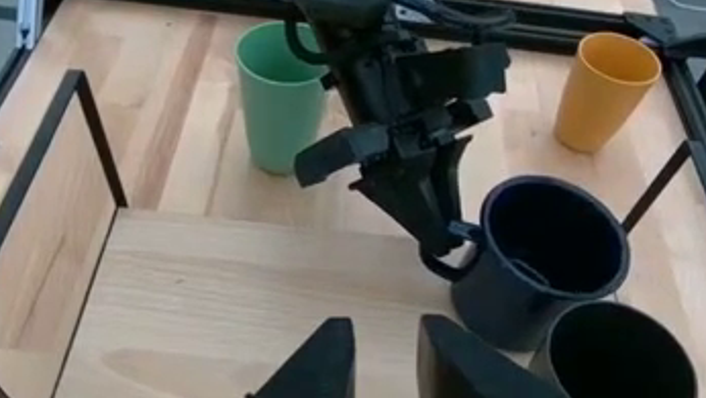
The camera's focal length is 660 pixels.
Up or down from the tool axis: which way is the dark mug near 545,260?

down

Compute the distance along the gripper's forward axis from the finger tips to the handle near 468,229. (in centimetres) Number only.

32.0

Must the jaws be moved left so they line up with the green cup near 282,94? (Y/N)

Y

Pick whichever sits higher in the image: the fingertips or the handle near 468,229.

the handle near 468,229

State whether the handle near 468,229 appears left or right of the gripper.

right

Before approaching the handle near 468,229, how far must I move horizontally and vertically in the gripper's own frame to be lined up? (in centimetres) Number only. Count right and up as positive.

8.9, -10.0

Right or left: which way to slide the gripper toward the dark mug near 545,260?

right

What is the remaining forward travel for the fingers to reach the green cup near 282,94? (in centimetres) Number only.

44.5

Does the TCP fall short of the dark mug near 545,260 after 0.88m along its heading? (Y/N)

N

